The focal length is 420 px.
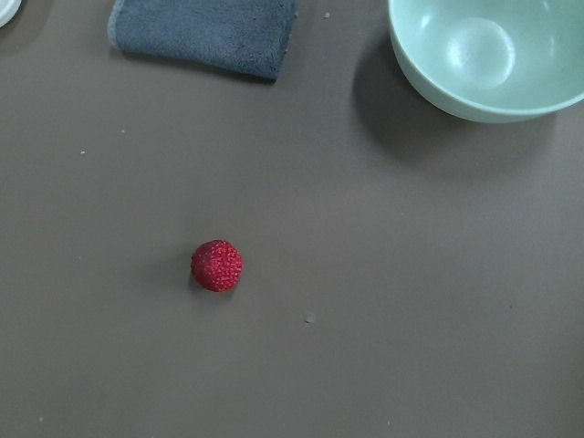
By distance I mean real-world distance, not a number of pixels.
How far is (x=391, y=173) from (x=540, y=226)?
100 mm

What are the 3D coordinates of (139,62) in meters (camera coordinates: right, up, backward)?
(-0.111, 0.112, -0.304)

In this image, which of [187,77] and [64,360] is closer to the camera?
[64,360]

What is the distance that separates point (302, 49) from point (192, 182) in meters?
0.121

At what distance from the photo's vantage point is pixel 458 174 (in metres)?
0.277

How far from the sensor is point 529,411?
251 millimetres

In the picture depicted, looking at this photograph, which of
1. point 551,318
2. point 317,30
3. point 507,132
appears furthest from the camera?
point 317,30

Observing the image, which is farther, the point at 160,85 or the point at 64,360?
the point at 160,85

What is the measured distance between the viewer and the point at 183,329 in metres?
0.271

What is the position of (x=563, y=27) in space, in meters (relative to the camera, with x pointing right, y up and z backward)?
(0.169, 0.119, -0.262)

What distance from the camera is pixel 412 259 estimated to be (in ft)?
0.885

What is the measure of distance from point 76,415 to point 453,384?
0.236m

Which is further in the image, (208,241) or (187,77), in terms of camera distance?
(187,77)

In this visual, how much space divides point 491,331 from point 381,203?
4.09 inches

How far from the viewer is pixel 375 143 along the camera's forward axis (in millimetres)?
284

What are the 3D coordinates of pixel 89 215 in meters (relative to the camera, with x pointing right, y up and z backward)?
(-0.138, 0.001, -0.287)

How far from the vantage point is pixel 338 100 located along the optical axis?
29.0 cm

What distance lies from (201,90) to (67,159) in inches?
4.11

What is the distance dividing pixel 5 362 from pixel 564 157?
1.272ft

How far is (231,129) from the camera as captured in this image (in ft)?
0.956

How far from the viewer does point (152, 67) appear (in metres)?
0.302

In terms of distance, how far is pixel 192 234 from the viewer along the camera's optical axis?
281 millimetres

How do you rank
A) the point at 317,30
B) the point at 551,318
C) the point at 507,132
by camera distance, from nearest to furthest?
the point at 551,318 → the point at 507,132 → the point at 317,30
